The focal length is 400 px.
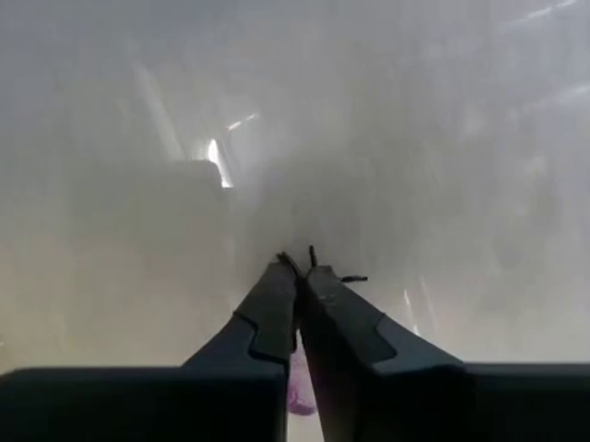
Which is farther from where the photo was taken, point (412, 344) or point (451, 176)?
point (451, 176)

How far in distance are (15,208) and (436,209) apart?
4.37 inches

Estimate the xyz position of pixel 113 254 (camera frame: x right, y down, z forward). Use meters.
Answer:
(-0.050, 0.009, 0.106)

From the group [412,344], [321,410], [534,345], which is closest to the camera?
[412,344]

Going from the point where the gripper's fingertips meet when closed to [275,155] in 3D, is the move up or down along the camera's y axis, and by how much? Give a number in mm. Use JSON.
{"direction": "up", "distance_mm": 34}

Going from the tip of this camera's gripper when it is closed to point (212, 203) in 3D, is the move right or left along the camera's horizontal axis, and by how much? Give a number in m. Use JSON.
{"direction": "left", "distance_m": 0.024}

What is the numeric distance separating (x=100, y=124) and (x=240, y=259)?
0.05m

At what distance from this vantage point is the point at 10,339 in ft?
0.37

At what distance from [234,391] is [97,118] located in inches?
3.43

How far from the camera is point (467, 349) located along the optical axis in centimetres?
11.0

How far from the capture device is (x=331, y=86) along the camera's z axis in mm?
94

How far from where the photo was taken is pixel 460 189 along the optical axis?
3.94 inches

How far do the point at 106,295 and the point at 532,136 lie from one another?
0.382 ft

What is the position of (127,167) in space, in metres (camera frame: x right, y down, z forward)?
(-0.043, -0.014, 0.100)

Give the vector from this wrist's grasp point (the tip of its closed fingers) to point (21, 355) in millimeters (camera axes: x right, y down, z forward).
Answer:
(-85, 23, 5)

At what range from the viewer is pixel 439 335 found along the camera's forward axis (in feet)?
0.36

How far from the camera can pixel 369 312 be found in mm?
78

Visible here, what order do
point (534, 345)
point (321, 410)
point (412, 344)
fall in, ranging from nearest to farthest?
point (412, 344) → point (321, 410) → point (534, 345)

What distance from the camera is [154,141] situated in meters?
0.10

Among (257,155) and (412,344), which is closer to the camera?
(412,344)

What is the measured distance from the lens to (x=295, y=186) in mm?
100

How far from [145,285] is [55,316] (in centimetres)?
3.0

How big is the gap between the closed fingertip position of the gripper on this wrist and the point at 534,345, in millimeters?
62

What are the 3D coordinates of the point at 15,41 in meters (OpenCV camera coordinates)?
(-0.069, -0.044, 0.092)

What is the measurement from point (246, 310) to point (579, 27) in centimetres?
9.4

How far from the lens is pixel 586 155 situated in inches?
3.84
